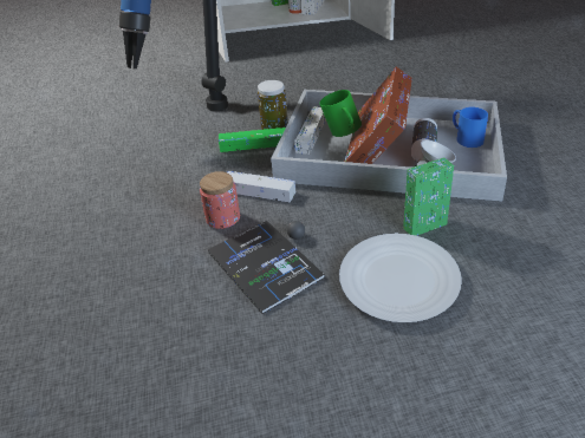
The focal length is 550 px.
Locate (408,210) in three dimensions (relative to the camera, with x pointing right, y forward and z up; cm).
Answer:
(26.8, 126.1, 1.8)

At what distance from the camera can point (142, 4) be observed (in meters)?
1.439

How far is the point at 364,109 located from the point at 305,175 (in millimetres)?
327

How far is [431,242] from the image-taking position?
1.242 metres

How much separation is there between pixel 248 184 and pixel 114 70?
0.995 metres

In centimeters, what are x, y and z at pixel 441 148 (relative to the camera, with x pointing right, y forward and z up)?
(40.4, 145.9, 19.1)

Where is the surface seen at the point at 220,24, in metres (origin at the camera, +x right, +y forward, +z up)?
(-0.263, 2.015, 0.715)

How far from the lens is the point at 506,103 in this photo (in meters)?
1.746

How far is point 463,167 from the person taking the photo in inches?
58.41

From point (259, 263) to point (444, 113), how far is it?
0.807 m

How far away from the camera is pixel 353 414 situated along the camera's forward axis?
38.01 inches

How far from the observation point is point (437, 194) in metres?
1.235

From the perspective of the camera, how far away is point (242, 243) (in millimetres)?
1303

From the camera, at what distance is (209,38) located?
168.4 cm

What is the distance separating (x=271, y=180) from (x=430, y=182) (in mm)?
431

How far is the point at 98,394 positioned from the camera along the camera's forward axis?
104.4 centimetres

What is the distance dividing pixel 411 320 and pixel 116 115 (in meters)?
1.224
